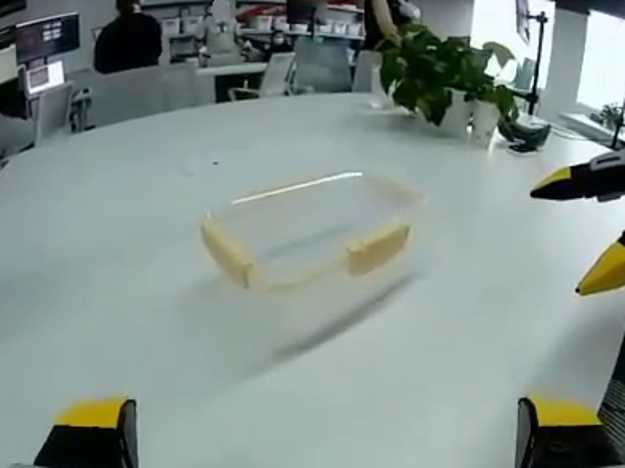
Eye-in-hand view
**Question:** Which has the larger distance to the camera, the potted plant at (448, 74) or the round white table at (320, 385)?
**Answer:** The potted plant

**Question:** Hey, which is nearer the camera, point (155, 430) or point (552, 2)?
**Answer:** Point (155, 430)

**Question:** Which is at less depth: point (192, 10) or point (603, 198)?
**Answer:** Point (603, 198)

